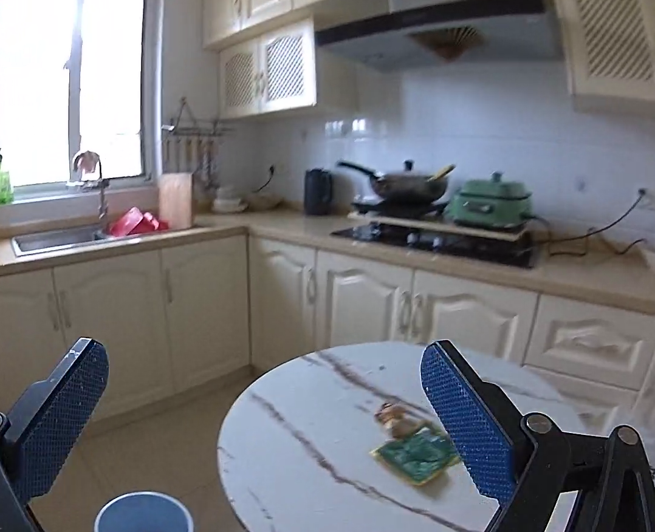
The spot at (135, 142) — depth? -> approximately 5.8 ft
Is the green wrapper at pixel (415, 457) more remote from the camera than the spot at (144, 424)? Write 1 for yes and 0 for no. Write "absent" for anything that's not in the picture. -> 0
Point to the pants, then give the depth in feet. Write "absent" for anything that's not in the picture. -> absent
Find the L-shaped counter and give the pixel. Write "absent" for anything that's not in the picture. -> (144, 245)
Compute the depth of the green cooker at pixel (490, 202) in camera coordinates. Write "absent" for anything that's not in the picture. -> approximately 3.4 ft
